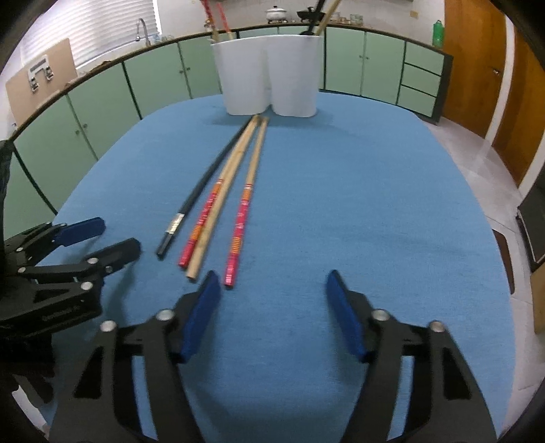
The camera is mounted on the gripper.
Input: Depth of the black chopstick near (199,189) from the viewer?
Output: Looks like 17.8 cm.
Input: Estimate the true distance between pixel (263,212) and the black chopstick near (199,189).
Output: Around 6.5 cm, point to point.
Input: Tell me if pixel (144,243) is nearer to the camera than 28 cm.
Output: Yes.
